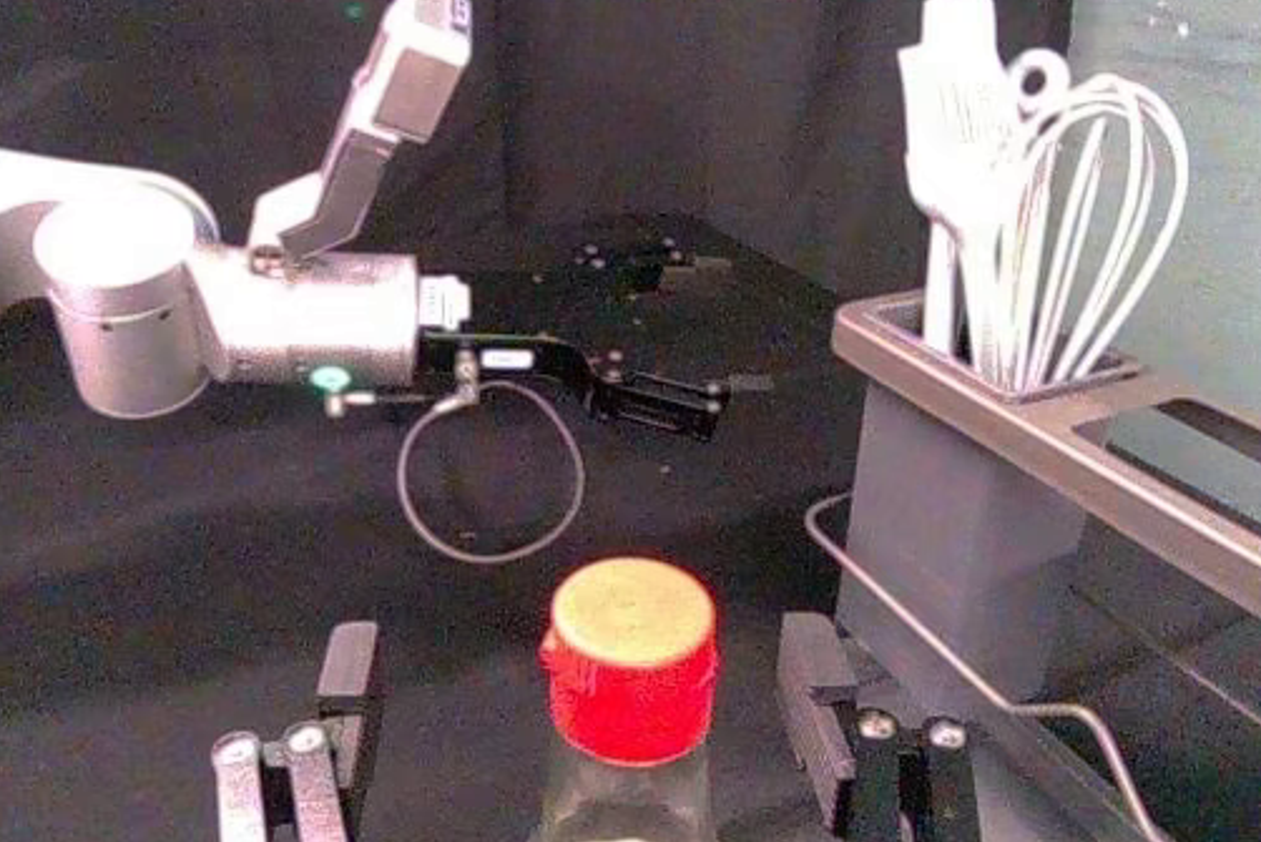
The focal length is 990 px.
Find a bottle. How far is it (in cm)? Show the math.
Location: (629, 647)
Endpoints: (552, 703), (712, 710)
Size in the image = √((712 − 552)² + (710 − 703)²) = 160 px
Actual size ≈ 2.8 cm
Depth = focal length × actual size ÷ size in the image = 990 × 2.8 ÷ 160 = 17.3 cm
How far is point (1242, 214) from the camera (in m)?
0.745
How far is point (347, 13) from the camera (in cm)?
76.2
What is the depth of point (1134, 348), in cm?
84.7
